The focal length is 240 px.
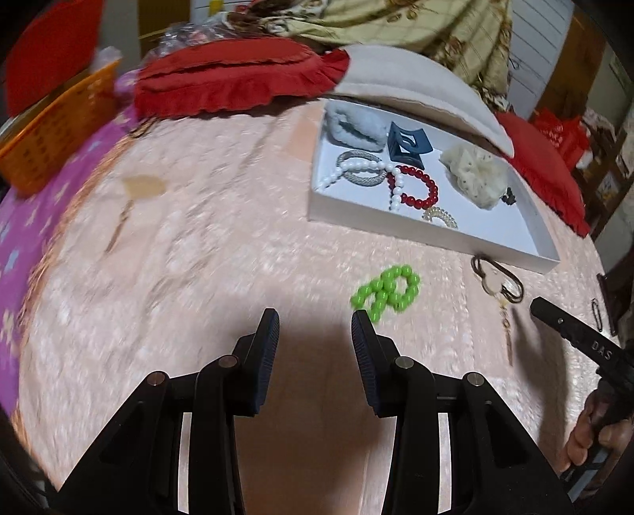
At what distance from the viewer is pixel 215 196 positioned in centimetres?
20.3

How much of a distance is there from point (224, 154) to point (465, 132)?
46.7 centimetres

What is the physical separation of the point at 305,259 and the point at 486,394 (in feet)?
0.485

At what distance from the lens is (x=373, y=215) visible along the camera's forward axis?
18.6 cm

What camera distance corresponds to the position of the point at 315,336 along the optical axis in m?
0.153

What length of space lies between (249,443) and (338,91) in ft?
1.461

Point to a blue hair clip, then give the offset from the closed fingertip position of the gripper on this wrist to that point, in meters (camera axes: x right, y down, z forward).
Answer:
(406, 144), offset (0.114, -0.176, 0.129)

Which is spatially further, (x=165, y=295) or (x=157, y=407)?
(x=165, y=295)

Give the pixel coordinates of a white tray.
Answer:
[428,238]

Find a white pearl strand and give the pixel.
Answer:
[357,166]

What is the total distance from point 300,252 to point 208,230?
3.03 inches

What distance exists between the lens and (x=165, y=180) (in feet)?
0.684

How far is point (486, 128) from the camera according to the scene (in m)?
0.324

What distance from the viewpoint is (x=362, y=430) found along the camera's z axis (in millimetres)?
123

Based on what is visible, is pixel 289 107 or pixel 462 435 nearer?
pixel 462 435

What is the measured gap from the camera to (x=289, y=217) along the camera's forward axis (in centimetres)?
20.1

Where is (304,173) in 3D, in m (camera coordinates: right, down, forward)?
(-0.009, -0.086, 0.232)

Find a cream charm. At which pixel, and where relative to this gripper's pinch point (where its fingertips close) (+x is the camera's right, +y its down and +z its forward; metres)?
(497, 279), offset (0.184, -0.015, 0.062)

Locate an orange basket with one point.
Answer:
[56,135]

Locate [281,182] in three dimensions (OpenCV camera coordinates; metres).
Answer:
(-0.031, -0.072, 0.220)

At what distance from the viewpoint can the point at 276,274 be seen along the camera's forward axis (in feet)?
0.565

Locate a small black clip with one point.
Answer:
(596, 313)

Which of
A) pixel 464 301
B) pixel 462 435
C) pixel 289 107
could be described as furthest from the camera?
pixel 289 107
